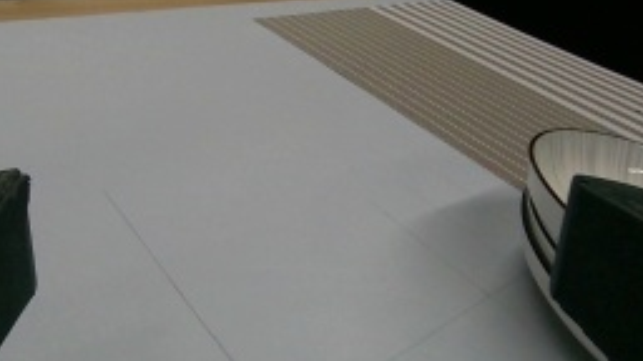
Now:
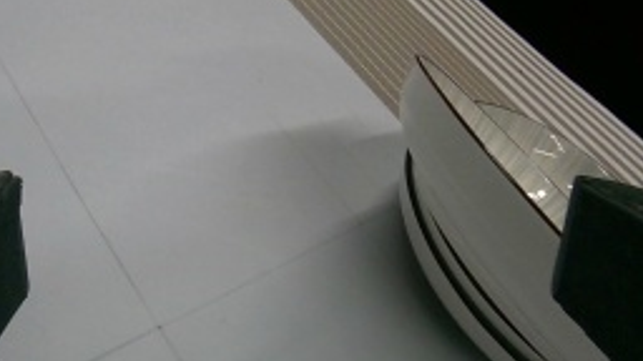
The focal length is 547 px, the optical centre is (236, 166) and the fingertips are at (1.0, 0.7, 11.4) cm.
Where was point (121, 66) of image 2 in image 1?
[215, 179]
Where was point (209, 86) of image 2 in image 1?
[304, 185]
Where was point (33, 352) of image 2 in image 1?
out of view
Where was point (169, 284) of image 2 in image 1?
out of view
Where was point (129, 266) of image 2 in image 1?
out of view
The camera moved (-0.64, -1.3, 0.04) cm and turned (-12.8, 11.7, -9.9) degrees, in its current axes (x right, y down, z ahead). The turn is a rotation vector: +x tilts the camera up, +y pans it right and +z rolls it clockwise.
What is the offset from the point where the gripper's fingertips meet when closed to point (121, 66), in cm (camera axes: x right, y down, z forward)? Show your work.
Match in image 1: (215, 179)
Lens distortion: small
With the camera's turn undone = (215, 179) rotated by (12.8, -11.7, 9.9) degrees = (108, 40)
Parallax in y = 40 − 66 = -26 px
Pixels from centre = 40 − 166 = -126 px
Depth = (focal length × move down − pixels from centre × move ahead) ÷ parallax = (547 × (-1.3) − (-126) × 0.04) ÷ (-26) = (-711.1 − (-5.04)) ÷ (-26) = -706.06 ÷ (-26) = 27.2 cm
Right of the camera = (x − centre x) × depth ÷ focal length = (121 − 236) × 27.2 ÷ 547 = -5.7 cm
Down from the camera = (y − centre y) × depth ÷ focal length = (66 − 166) × 27.2 ÷ 547 = -5.0 cm
From the fingertips = (right, down, depth) − fingertips = (-5.7, -5.0, 27.2) − (1.0, 0.7, 11.4) = (-6.7, -5.7, 15.8) cm
If I closed now, would that point be between the fingertips? no
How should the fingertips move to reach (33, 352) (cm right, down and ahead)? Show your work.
Match in image 1: out of view, so can't triangulate
Estimated depth ≈ 16.4 cm
Right of the camera = (x − centre x) × depth ÷ focal length = (33 − 236) × 16.4 ÷ 547 = -6.1 cm
Down from the camera = (y − centre y) × depth ÷ focal length = (352 − 166) × 16.4 ÷ 547 = 5.6 cm
From the fingertips = (right, down, depth) − fingertips = (-6.1, 5.6, 16.4) − (1.0, 0.7, 11.4) = (-7.1, 4.9, 5.0) cm
If I closed now, would that point be between the fingertips? no
